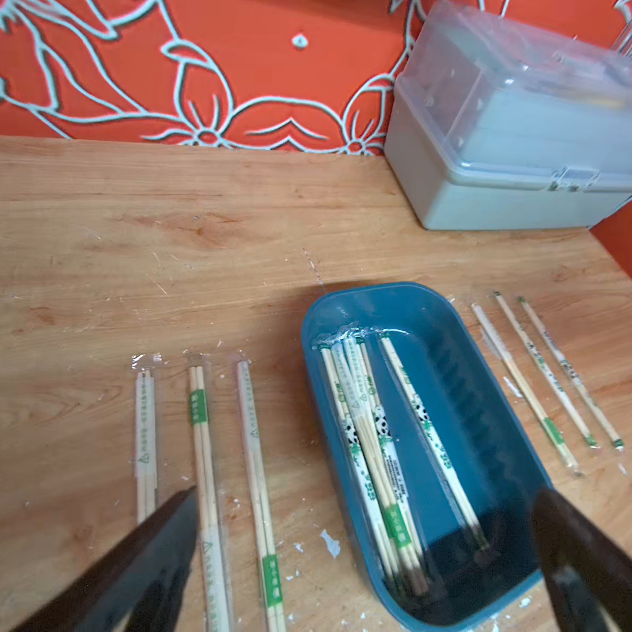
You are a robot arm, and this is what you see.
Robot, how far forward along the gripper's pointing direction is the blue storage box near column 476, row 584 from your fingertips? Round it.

Roughly 4 inches.

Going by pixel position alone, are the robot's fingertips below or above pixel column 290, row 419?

In the shot, the robot's fingertips are below pixel column 290, row 419.

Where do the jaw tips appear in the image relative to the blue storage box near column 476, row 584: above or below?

In the image, the jaw tips are above the blue storage box near column 476, row 584.

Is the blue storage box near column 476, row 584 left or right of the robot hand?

Easy: right.

